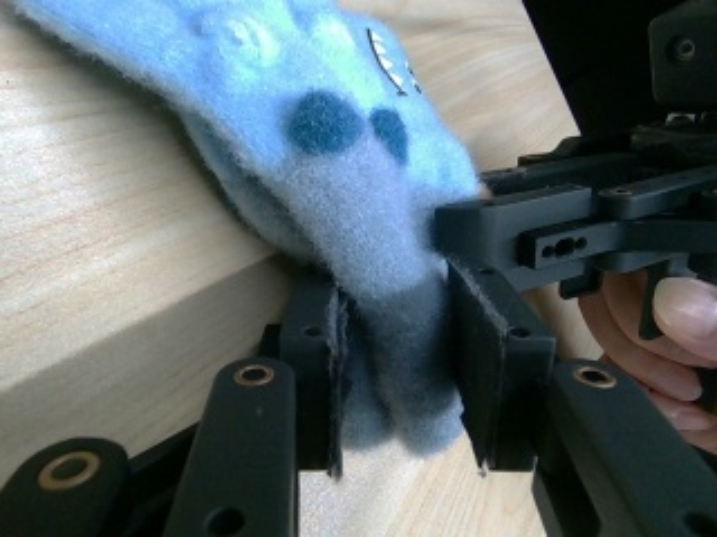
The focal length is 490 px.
Operator: How far into the scene is the toy at pixel <326, 146>, counting from the camera? Tell me briefly.
Robot: About 100 mm.
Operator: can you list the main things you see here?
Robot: blue fuzzy plush item, black grippers, human fingers, wooden surface
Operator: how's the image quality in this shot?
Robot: it's a bit soft and grainy, with a bright wooden surface and some shadowed areas.
Operator: Say whether the spot at pixel <216, 126> sits closer to the lens than the spot at pixel <662, 27> does. Yes or no?
Robot: yes
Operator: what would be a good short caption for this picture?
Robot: grippers holding a fuzzy blue plush on wood
